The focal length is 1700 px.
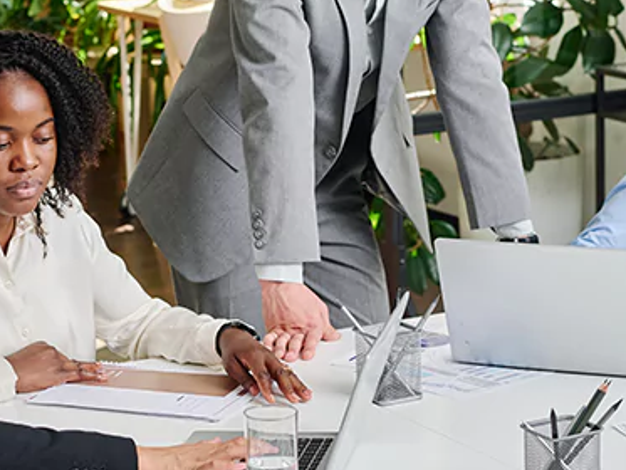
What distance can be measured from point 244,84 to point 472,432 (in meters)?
0.65

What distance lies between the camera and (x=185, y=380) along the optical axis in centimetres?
230

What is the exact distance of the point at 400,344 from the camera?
220cm

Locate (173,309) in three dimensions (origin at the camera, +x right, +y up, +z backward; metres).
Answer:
(-0.20, -0.11, -2.47)

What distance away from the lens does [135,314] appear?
8.14 ft

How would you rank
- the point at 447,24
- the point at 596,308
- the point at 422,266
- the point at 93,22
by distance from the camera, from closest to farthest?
the point at 596,308 → the point at 447,24 → the point at 422,266 → the point at 93,22

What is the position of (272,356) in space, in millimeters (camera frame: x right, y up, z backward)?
(-53, -160, -2237)

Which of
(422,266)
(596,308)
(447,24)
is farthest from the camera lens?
(422,266)

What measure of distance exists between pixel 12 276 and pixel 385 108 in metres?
0.68

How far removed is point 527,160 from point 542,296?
2.46 meters

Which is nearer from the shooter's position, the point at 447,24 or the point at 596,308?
the point at 596,308

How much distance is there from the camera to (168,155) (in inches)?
109

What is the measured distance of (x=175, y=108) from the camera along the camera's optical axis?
2750 mm

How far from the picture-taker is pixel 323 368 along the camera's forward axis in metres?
2.35

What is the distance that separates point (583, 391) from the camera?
87.2 inches

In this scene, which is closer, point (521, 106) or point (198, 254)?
point (198, 254)

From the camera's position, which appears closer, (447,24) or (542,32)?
(447,24)

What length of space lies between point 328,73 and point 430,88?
1763mm

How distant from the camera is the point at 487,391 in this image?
87.7 inches

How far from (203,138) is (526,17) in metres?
2.04

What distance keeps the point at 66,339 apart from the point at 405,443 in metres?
0.60

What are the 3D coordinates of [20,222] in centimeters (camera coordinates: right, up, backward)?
(-41, 2, -240)

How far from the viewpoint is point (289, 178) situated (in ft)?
7.89
